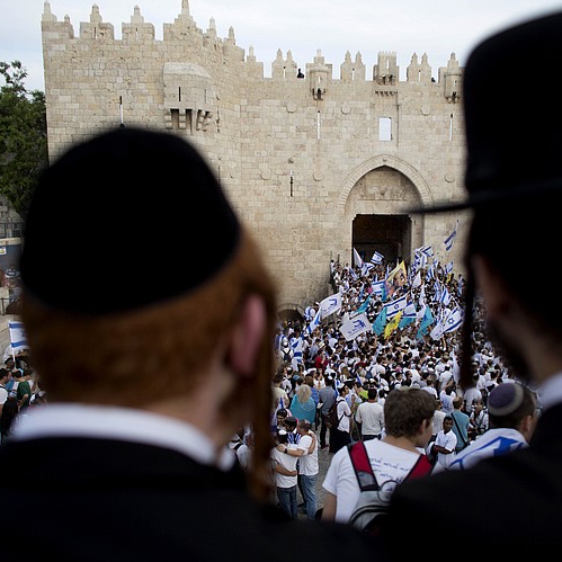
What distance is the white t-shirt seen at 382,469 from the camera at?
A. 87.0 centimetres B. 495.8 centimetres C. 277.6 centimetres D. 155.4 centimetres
C. 277.6 centimetres
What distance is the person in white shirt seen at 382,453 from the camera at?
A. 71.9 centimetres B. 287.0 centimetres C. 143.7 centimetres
B. 287.0 centimetres
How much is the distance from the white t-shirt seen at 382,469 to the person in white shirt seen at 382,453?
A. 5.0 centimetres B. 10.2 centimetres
B. 10.2 centimetres
